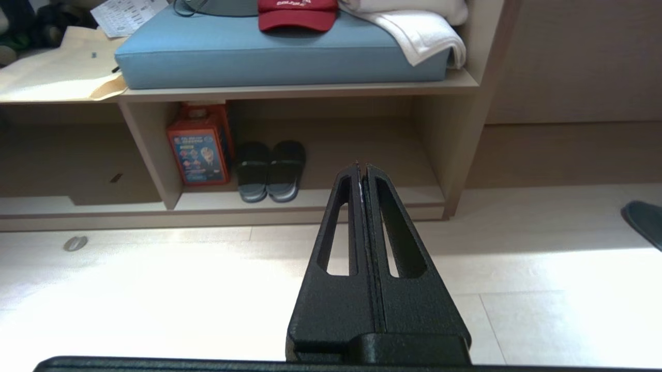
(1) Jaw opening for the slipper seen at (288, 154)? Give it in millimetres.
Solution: Around 100 millimetres across.
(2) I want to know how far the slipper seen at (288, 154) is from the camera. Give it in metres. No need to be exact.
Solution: The camera is 1.09 metres from the slipper seen at (288, 154).
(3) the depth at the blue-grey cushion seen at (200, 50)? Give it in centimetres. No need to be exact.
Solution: 70 centimetres.
